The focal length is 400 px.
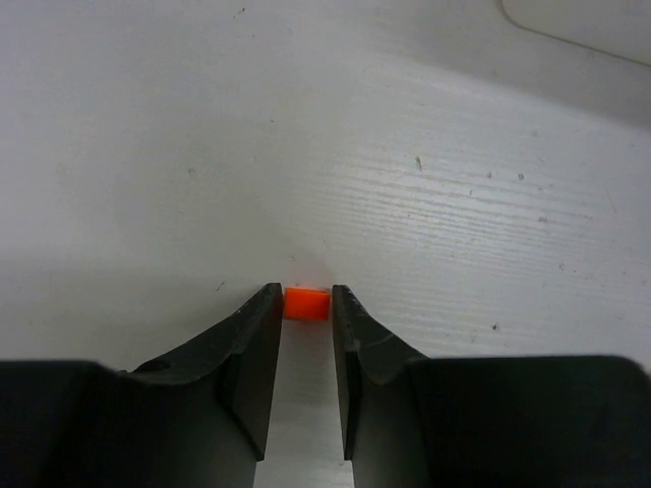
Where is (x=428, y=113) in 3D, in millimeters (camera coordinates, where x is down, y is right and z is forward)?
(-56, 41, 162)

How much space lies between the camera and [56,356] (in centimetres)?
14.7

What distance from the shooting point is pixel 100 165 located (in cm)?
15.1

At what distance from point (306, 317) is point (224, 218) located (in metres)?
0.050

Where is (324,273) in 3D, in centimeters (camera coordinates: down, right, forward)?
(0.9, -0.1, 15.6)

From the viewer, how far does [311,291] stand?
5.99 inches

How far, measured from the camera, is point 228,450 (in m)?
0.072

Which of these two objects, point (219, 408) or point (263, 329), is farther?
point (263, 329)

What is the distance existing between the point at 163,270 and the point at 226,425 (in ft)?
0.314

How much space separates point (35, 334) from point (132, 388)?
0.454 feet

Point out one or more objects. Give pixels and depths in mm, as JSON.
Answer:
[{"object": "orange-red brick", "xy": [306, 304], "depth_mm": 150}]

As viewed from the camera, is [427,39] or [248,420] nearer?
[248,420]

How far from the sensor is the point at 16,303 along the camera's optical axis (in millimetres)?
146

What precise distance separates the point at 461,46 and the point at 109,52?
14.1cm

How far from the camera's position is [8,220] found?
14.7cm

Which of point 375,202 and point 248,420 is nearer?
point 248,420

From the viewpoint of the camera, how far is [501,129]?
0.164 meters

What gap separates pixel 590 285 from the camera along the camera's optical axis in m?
0.164
